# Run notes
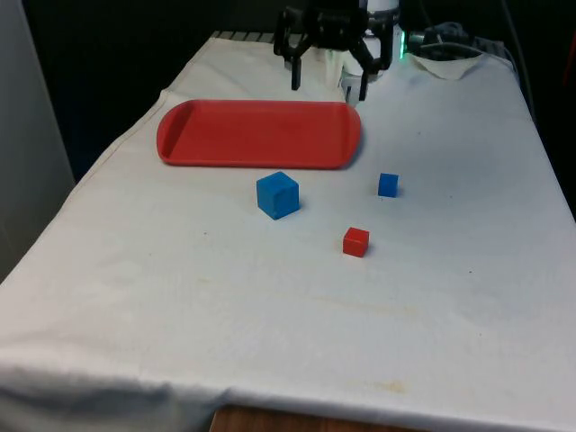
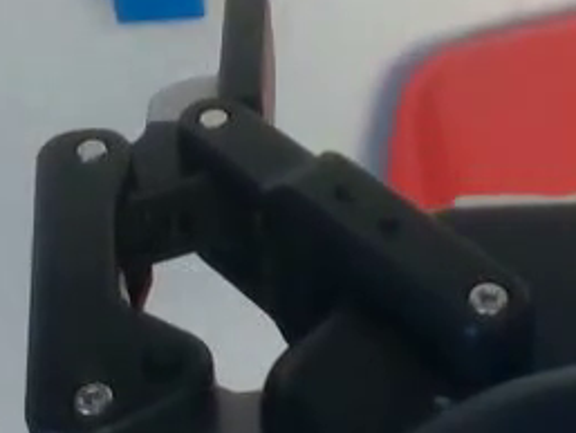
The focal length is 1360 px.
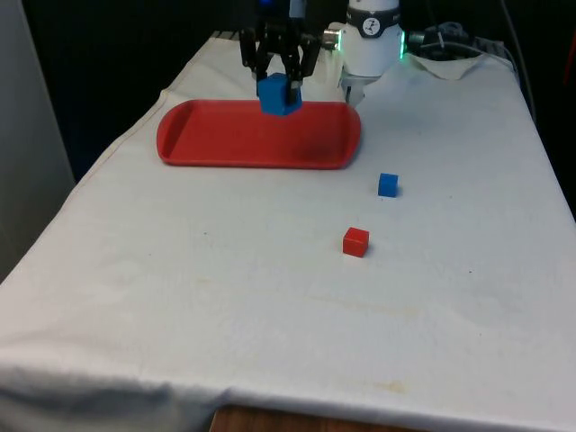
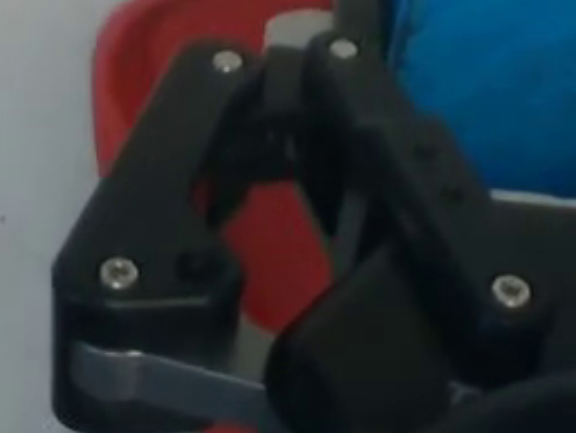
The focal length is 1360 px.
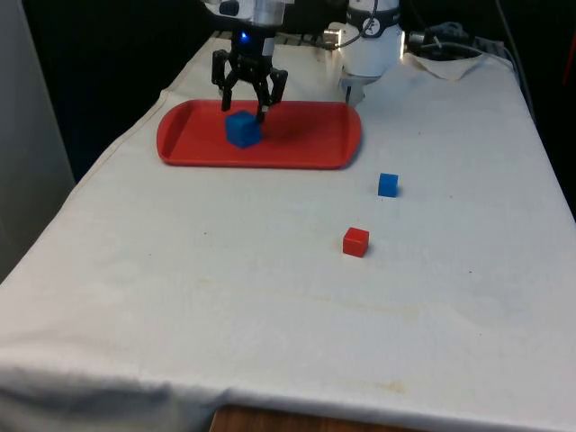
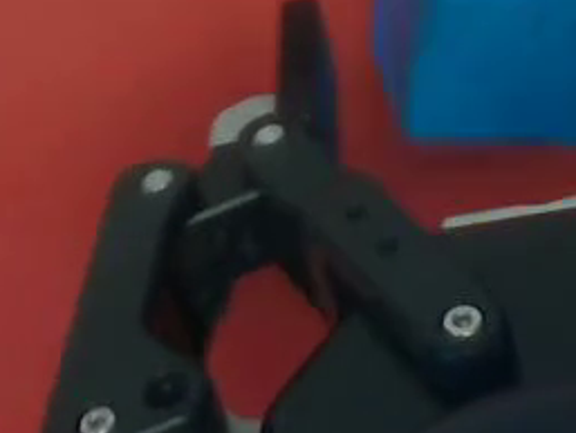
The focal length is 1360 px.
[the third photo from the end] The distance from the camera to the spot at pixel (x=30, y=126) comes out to 42.9 cm.
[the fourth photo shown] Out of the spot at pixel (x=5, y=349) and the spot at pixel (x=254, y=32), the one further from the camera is the spot at pixel (x=5, y=349).
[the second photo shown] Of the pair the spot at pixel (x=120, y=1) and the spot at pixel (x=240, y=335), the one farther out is the spot at pixel (x=240, y=335).
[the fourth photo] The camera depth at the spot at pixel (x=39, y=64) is 41.8 cm.
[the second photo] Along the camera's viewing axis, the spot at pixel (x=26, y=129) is 51.7 cm out.
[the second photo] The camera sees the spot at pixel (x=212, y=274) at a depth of 56.6 cm.
